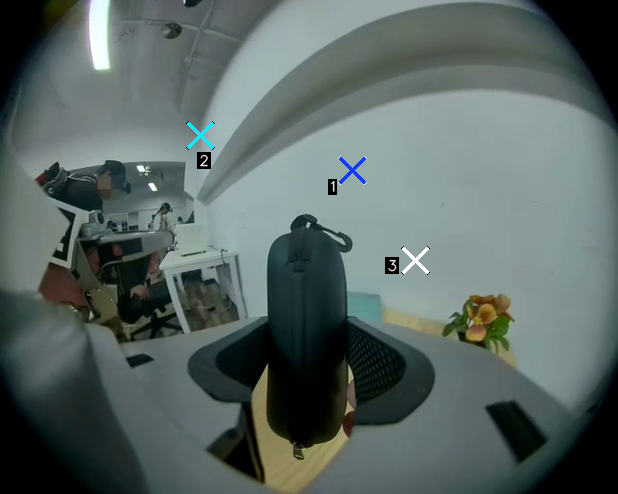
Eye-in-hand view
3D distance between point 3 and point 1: 310 mm
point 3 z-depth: 321 mm
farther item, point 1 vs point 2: Point 2
